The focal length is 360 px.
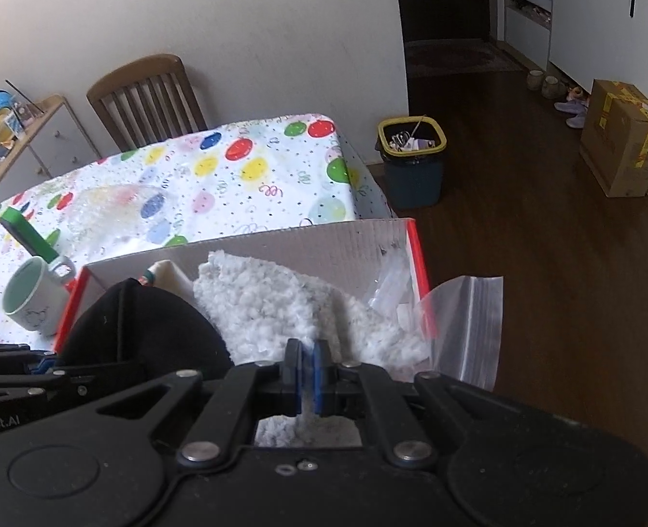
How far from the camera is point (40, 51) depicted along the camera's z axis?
0.831 metres

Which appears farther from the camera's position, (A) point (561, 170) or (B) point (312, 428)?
(A) point (561, 170)

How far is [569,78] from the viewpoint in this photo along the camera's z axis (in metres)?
1.602

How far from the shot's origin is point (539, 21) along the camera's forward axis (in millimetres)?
1608

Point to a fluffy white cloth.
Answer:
(263, 306)

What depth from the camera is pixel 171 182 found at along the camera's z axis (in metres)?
0.482

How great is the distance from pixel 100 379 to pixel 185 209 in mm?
334

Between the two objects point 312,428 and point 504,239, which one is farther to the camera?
point 504,239

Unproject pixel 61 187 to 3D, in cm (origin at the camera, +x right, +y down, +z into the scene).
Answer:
(-53.3, -15.7, 57.9)

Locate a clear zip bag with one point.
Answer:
(471,321)

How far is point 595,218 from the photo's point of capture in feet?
3.775

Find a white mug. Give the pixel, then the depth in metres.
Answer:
[34, 302], 0.306 metres

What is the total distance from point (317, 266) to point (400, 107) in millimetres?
1165

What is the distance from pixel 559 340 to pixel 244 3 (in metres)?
1.422

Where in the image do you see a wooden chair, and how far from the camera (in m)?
[147,99], 1.085 m

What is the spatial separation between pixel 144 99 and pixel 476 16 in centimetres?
246.4

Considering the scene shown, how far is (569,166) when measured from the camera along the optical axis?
1345 millimetres

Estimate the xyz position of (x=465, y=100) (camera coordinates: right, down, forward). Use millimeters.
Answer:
(802, -911, 1760)

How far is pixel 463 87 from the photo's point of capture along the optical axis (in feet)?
6.085

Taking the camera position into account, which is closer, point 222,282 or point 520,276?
point 222,282

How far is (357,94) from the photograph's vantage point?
1183 mm
